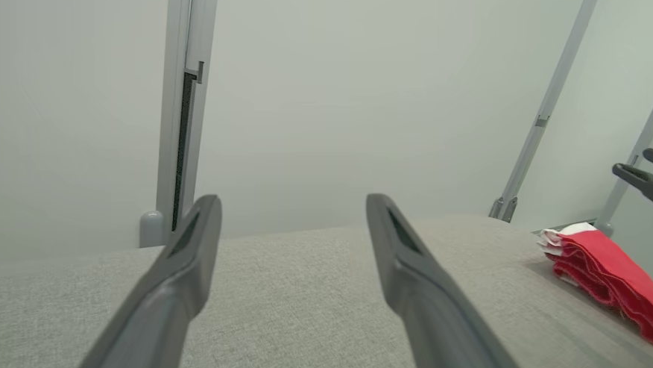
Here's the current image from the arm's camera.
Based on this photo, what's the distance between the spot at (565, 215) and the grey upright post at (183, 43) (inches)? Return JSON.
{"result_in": 57.4}

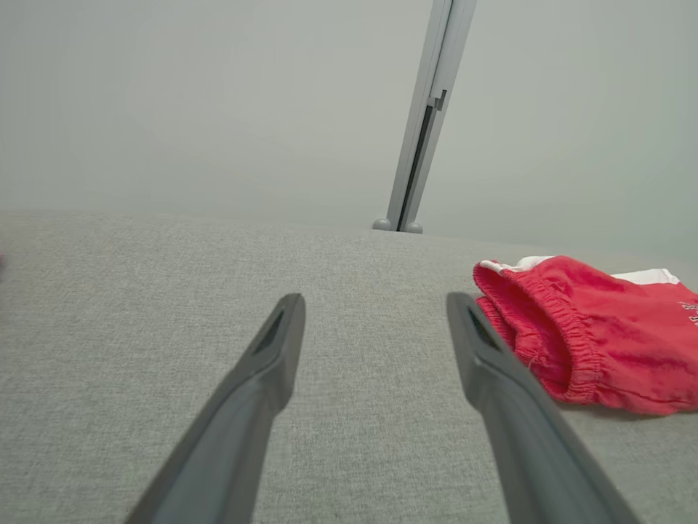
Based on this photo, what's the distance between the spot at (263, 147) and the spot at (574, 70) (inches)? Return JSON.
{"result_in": 23.0}

